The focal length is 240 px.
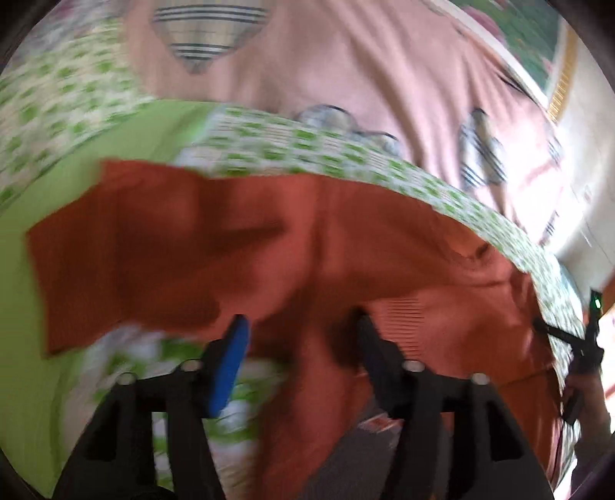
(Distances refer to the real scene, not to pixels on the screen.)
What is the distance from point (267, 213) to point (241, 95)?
286mm

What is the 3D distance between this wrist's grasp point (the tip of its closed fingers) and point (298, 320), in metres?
0.030

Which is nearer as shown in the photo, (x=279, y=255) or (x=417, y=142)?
(x=279, y=255)

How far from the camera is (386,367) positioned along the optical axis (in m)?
0.078

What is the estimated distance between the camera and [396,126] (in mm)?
353

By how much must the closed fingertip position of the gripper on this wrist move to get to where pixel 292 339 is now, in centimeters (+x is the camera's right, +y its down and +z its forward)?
(-0.7, 1.9, 2.2)

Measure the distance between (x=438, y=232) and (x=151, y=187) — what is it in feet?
1.132

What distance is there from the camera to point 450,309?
7.51 inches

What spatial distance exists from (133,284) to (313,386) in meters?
0.141

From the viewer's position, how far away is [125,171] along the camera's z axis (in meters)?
0.172

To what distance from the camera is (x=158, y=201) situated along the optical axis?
17.4cm

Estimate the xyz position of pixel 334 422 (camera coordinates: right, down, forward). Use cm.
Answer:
(2.0, 10.4, 12.4)

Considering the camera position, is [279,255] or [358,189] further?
[358,189]

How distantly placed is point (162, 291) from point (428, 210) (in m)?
0.324

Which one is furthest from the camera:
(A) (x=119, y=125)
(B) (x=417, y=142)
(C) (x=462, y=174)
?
(C) (x=462, y=174)

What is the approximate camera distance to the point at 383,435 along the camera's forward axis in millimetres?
125

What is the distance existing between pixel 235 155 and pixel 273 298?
19.5cm

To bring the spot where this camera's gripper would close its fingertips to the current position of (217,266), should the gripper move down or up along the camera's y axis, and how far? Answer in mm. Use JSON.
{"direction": "up", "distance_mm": 30}

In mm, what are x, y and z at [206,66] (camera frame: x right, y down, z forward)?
(-160, -320, 273)

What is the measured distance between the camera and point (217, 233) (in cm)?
17.1

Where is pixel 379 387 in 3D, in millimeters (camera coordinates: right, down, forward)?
(30, 50, 79)

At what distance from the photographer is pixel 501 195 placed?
43.7 centimetres

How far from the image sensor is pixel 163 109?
0.949 feet

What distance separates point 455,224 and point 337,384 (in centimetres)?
29.4

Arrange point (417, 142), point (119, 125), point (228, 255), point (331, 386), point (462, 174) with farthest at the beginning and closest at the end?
point (462, 174), point (417, 142), point (119, 125), point (228, 255), point (331, 386)

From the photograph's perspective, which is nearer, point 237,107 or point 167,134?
point 167,134

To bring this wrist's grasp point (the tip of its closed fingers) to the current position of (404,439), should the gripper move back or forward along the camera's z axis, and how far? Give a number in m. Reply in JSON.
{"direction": "back", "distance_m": 0.086}
